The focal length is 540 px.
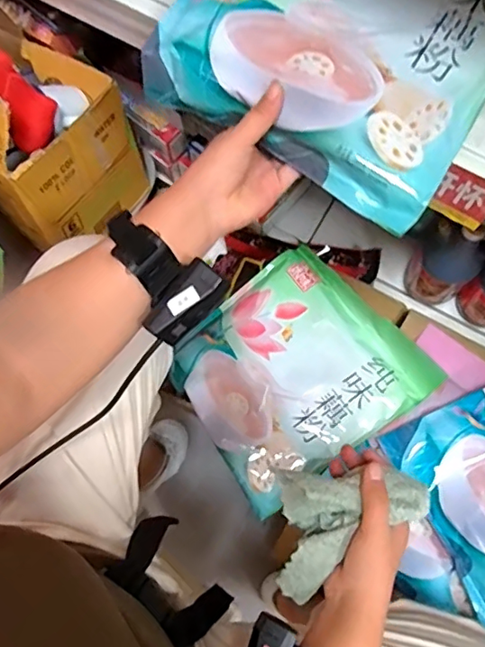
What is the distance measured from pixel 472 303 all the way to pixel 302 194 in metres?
0.311

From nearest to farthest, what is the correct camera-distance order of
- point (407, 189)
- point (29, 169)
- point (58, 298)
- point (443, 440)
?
point (58, 298), point (407, 189), point (29, 169), point (443, 440)

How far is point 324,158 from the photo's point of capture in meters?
0.469

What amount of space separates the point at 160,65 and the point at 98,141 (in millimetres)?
226

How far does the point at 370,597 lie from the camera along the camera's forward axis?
433mm

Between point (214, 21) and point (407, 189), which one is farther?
point (214, 21)

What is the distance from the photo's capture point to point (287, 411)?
0.730 meters

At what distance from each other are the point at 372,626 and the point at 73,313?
1.117ft

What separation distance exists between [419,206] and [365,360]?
0.312 meters

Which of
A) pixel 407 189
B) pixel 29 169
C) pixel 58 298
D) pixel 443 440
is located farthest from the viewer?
pixel 443 440

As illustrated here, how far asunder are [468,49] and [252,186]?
21.7cm

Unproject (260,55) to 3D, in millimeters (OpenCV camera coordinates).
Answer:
(16, -228, 479)

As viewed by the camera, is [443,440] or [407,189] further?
[443,440]

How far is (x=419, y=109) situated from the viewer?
0.462 meters

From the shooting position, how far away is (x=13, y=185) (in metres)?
0.625

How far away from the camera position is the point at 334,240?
2.913 ft

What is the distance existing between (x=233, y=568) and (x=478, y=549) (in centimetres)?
43.5

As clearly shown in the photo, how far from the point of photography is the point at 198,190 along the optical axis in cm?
44.6

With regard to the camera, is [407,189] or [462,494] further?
[462,494]

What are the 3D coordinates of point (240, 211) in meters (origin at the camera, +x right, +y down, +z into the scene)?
(-0.002, -0.093, 0.462)

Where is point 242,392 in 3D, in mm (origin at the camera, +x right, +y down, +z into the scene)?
(1, 99, 753)

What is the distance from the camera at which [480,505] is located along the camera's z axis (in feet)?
2.198

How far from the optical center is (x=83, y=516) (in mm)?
520
